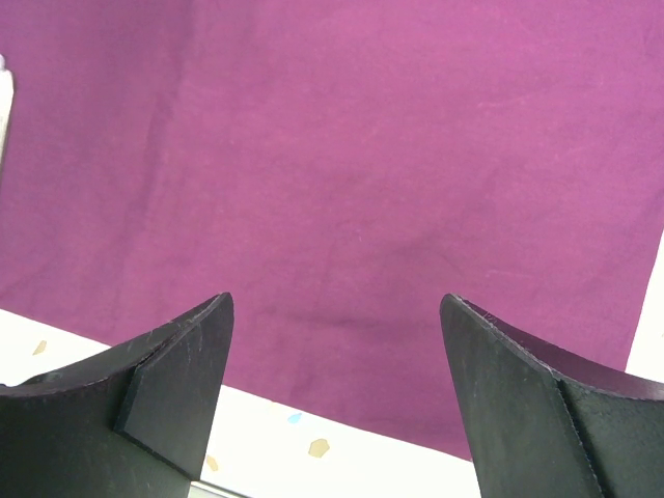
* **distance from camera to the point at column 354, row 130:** 25.0 cm
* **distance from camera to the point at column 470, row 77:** 23.8 cm
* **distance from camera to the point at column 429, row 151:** 24.3 cm
